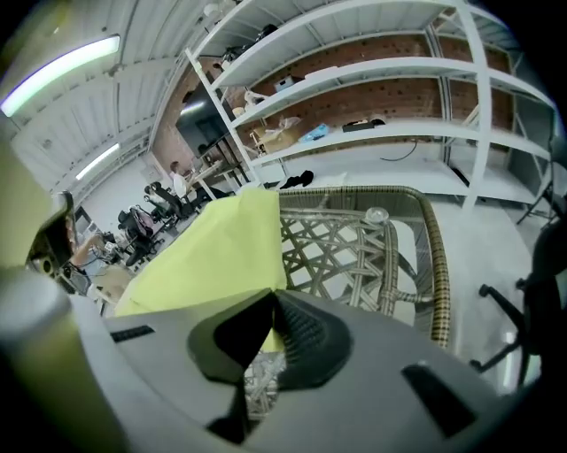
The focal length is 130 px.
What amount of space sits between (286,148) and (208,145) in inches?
51.46

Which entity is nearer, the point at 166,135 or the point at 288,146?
the point at 288,146

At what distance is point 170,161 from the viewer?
10.533 feet

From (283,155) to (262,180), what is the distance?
1129mm

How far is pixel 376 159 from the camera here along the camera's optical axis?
113.9 centimetres

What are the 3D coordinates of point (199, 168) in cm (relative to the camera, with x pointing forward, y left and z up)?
(212.9, 137.1, 104.8)

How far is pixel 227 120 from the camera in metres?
1.031

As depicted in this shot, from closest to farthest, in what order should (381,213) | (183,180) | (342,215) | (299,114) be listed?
1. (381,213)
2. (342,215)
3. (299,114)
4. (183,180)

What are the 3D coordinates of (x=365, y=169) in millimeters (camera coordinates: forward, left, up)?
(1099, -875, 553)

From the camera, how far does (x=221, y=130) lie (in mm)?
1359

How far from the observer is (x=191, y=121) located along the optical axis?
1.391 meters

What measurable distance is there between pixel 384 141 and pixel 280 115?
118.7 centimetres

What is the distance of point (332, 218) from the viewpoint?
0.196 metres

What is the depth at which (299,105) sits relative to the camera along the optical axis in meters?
1.164

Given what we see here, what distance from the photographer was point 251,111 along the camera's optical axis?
2.900 ft

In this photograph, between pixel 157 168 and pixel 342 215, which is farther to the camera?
pixel 157 168

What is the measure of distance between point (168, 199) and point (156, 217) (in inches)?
89.98

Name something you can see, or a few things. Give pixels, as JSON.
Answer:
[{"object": "open weave", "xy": [354, 251]}, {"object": "cloth", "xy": [218, 257]}]
